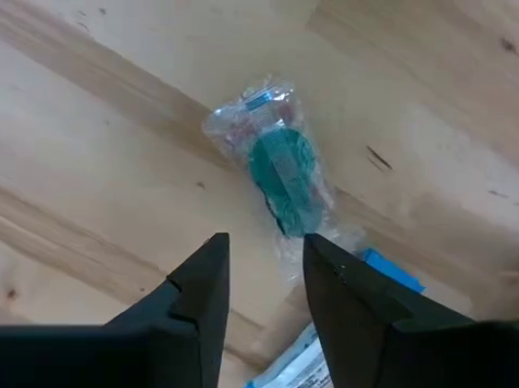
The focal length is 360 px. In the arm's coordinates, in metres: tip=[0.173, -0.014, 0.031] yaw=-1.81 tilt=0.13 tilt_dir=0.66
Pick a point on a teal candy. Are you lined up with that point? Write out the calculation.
Teal candy: pixel (281, 157)
Going straight down, the gripper lands at: (277, 218)
Error right in the image ≈ 0.001 m
Error up in the image ≈ 0.024 m
Image right, in the arm's axes = (cos(yaw), sin(yaw)) = (cos(-1.81), sin(-1.81)) = (-0.237, -0.972)
Image up, in the arm's axes = (-sin(yaw), cos(yaw)) = (0.972, -0.237)
Move = error right × image right + error up × image up = 0.001 × (-0.237, -0.972) + 0.024 × (0.972, -0.237) = (0.023, -0.007) m
Target = tip + move = (0.173, -0.014) + (0.023, -0.007) = (0.196, -0.021) m
Distance to move = √(0.023² + (-0.007)²) = 0.024 m
Lined up (within 0.02 m)? 0.024 ≥ 0.02, so no
